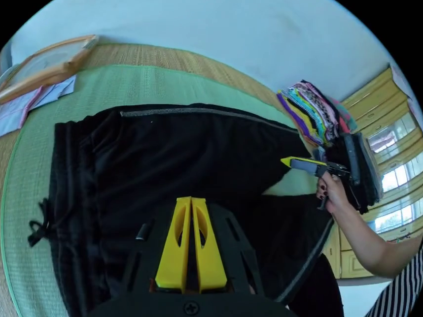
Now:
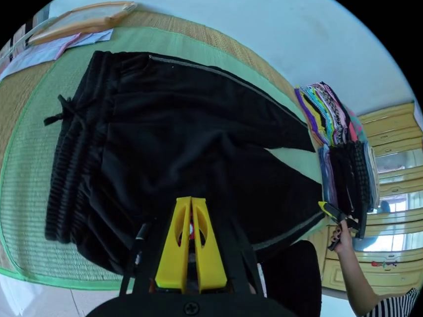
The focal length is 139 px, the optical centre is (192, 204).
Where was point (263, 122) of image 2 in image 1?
[261, 155]
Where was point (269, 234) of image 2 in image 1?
[286, 275]
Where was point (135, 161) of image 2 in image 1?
hidden
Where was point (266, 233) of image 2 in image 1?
[283, 276]
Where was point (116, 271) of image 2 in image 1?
out of view
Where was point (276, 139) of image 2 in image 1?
[276, 168]
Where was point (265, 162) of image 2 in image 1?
[272, 205]
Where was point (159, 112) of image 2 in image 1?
[152, 195]
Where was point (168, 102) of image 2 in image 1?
[159, 177]
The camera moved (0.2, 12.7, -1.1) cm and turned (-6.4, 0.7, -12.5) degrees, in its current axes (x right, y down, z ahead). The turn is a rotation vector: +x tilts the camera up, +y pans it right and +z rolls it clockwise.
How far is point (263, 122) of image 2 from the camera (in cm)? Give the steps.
Match in image 1: (261, 155)
Lens distortion: too large to triangulate
Depth by eye ≈ 36.9 cm
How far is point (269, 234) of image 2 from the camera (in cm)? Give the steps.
Match in image 1: (286, 275)
Lens distortion: too large to triangulate
Depth by eye ≈ 32.4 cm
